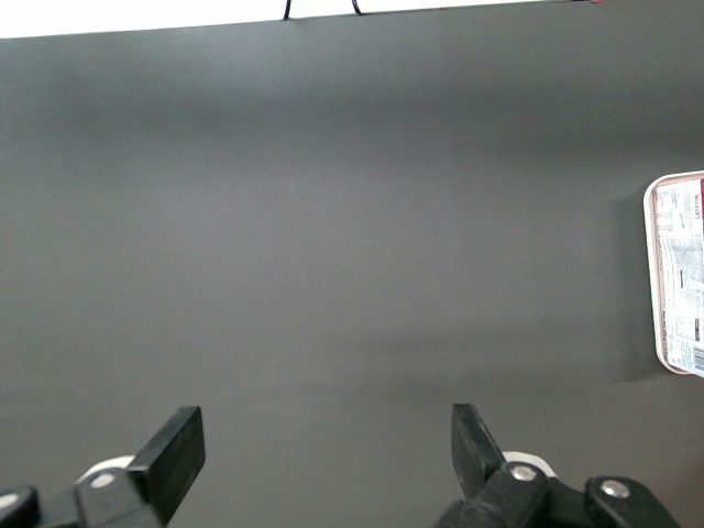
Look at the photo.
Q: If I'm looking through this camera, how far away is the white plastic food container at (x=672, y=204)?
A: 52.5 cm.
